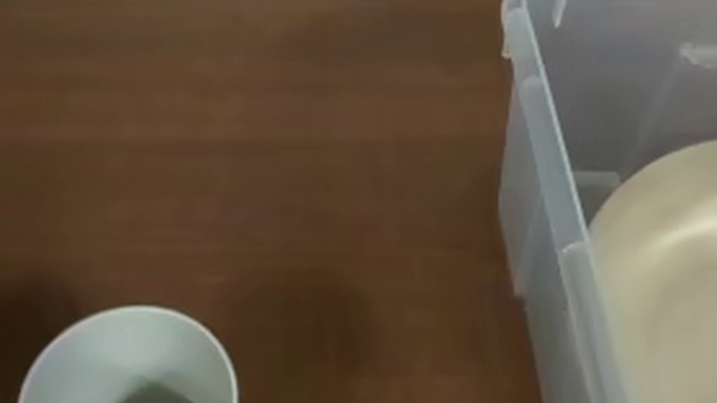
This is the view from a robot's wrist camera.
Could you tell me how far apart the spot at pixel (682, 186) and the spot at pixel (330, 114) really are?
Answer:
20.8 centimetres.
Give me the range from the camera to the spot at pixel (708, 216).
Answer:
41.4 centimetres.
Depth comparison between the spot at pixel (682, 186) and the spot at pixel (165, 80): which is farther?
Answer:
The spot at pixel (165, 80).
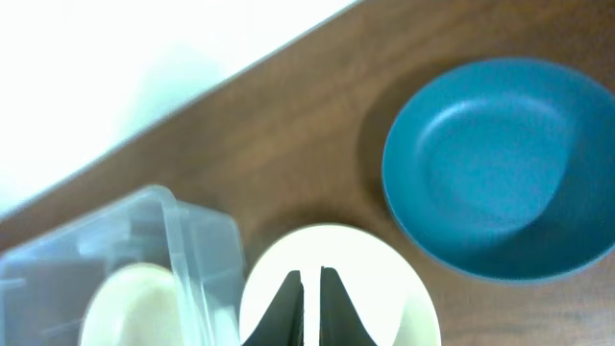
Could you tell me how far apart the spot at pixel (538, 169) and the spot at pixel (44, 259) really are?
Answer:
57.3 centimetres.
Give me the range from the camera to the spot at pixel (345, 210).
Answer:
36.7 centimetres.
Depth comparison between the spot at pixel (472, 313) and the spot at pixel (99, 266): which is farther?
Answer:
The spot at pixel (99, 266).
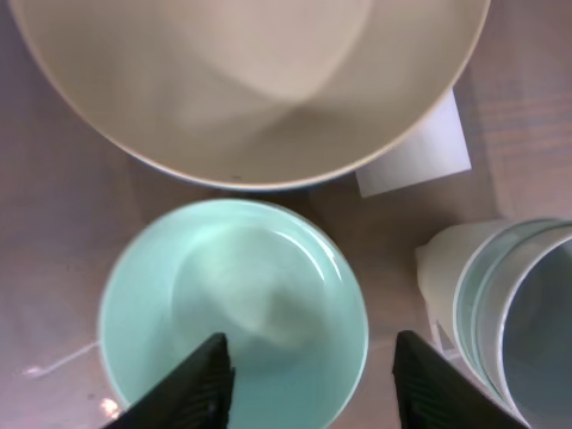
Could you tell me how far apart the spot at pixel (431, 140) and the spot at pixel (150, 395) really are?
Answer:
21.3 centimetres.
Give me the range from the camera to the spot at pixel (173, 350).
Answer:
23.8 centimetres.
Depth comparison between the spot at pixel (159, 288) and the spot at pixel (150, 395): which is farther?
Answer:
The spot at pixel (159, 288).
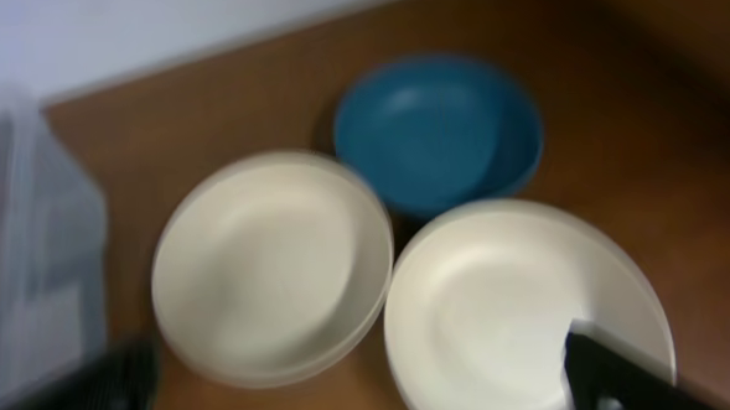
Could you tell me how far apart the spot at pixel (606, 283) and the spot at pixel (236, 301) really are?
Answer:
33.0 centimetres.
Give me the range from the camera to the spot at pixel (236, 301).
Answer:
36.7 centimetres.
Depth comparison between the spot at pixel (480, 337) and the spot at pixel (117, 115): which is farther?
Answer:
The spot at pixel (117, 115).
